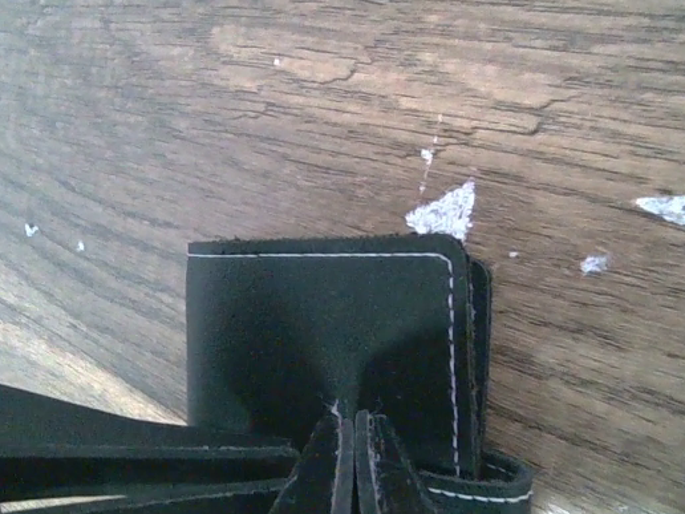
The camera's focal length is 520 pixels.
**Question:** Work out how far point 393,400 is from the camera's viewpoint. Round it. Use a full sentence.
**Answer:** Point 393,400 appears at a camera distance of 10 cm.

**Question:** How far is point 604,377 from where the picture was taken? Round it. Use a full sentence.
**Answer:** Looking through the camera, point 604,377 is about 10 cm away.

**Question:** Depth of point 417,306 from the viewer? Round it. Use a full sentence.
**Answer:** The depth of point 417,306 is 9 cm.

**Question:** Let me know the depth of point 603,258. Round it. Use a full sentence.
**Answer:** The photo places point 603,258 at a depth of 10 cm.

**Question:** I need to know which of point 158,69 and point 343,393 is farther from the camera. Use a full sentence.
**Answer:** In this photo, of point 158,69 and point 343,393, the more distant one is point 158,69.

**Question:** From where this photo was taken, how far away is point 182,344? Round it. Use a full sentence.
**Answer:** Point 182,344 is at a depth of 15 cm.

